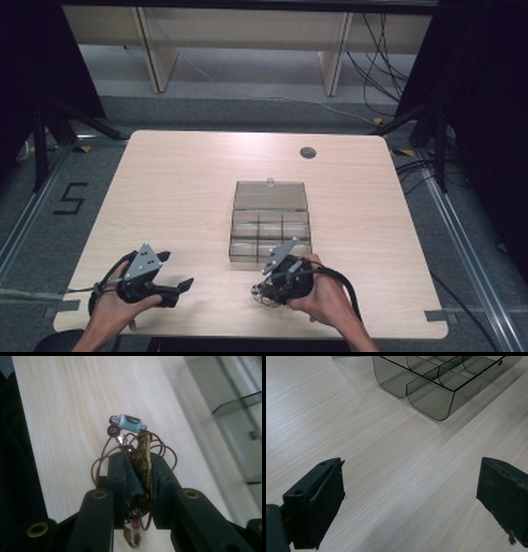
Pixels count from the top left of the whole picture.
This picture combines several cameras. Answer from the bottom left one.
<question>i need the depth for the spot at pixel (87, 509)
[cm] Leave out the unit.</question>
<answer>6.1</answer>
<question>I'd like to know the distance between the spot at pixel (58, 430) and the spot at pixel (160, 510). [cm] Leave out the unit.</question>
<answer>12.4</answer>
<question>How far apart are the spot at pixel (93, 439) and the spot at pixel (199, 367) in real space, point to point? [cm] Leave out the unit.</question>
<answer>12.0</answer>
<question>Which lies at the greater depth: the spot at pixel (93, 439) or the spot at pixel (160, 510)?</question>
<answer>spot at pixel (93, 439)</answer>
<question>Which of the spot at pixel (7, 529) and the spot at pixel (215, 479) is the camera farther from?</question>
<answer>spot at pixel (7, 529)</answer>
